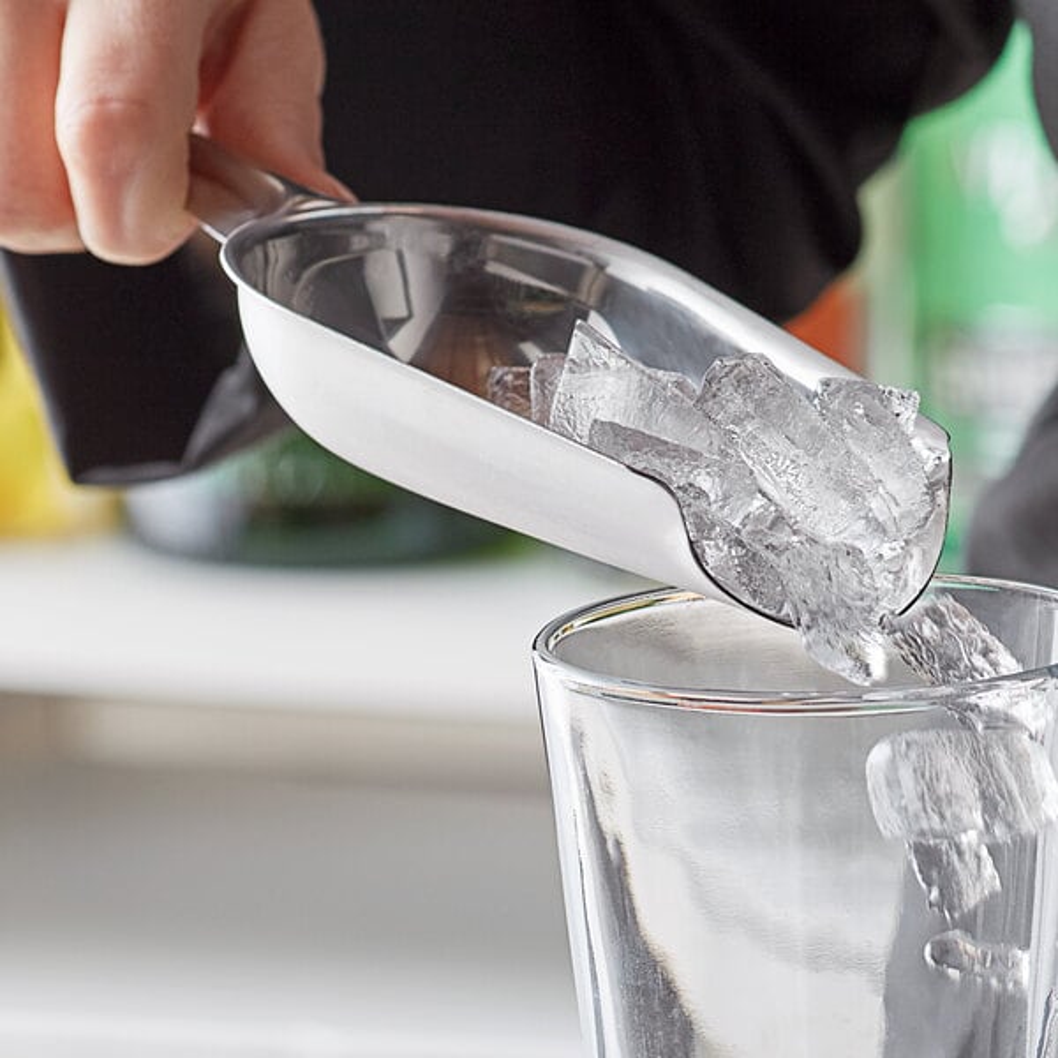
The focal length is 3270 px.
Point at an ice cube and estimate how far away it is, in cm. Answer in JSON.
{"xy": [794, 452], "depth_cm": 46.6}
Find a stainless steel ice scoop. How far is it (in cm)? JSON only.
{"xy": [439, 334], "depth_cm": 53.5}
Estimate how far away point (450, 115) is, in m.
0.75
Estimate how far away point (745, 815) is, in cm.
42.8
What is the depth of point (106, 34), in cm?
55.4
